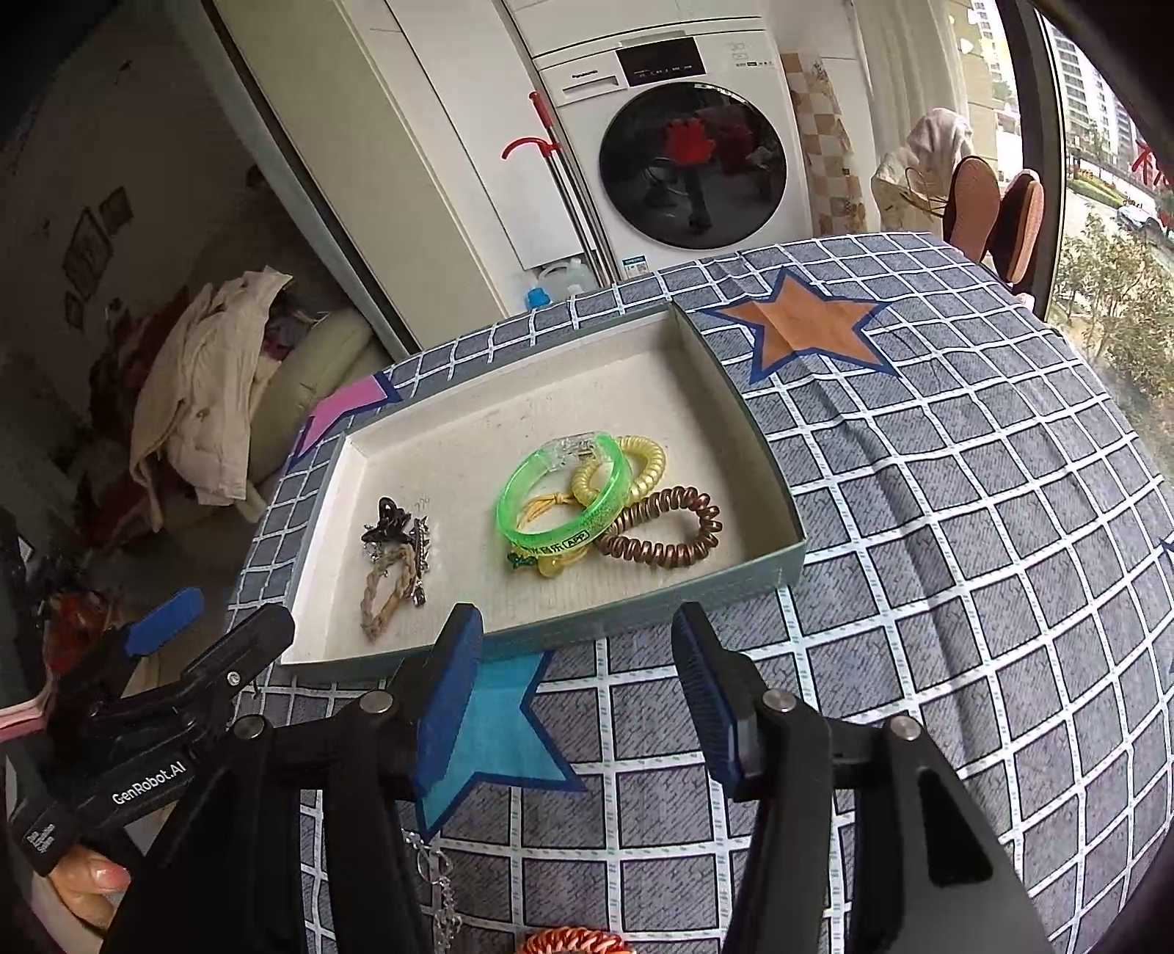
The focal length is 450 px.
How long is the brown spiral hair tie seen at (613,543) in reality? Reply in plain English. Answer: My estimate is 0.057 metres.
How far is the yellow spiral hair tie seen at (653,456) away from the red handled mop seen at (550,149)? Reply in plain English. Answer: ~0.901 metres
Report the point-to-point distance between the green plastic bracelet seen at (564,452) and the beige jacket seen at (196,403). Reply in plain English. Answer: I get 1.086 metres.
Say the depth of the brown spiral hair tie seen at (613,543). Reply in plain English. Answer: Roughly 0.204 metres from the viewpoint.
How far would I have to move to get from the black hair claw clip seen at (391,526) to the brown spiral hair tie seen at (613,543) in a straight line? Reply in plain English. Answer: It comes to 0.153 metres.
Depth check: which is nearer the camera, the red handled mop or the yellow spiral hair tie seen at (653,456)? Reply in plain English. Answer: The nearer one is the yellow spiral hair tie.
